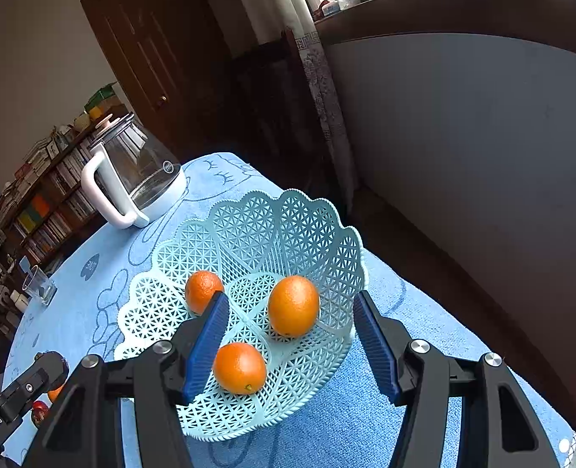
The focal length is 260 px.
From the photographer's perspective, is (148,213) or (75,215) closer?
(148,213)

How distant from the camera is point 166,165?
41.3 cm

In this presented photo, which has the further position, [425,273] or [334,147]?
[334,147]

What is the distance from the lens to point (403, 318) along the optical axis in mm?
162

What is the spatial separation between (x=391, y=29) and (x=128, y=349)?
31.27 inches

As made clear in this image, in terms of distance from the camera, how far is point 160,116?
1545 mm

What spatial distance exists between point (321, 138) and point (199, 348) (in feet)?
3.520

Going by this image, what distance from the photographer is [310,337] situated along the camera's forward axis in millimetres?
179

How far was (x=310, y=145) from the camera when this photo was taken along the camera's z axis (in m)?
1.136

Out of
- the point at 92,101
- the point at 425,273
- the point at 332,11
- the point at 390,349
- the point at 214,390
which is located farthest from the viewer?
the point at 92,101

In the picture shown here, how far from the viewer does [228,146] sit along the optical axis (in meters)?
1.821

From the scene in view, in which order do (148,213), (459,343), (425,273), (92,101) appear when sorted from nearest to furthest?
(459,343) < (148,213) < (425,273) < (92,101)

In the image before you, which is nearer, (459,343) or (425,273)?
(459,343)

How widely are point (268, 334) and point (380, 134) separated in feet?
2.790

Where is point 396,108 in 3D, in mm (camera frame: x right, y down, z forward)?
(329, -379, 675)

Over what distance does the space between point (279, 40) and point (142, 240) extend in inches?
34.43

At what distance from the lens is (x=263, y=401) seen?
0.142 metres

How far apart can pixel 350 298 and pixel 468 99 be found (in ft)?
1.778

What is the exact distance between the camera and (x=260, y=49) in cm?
91.1

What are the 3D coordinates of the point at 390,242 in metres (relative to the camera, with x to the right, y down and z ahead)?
(0.436, 0.037, 1.054)

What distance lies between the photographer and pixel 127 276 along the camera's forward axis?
1.070ft

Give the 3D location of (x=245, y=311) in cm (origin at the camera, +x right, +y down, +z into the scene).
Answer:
(-3.7, 6.7, 21.9)

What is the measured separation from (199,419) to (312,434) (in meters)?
0.072
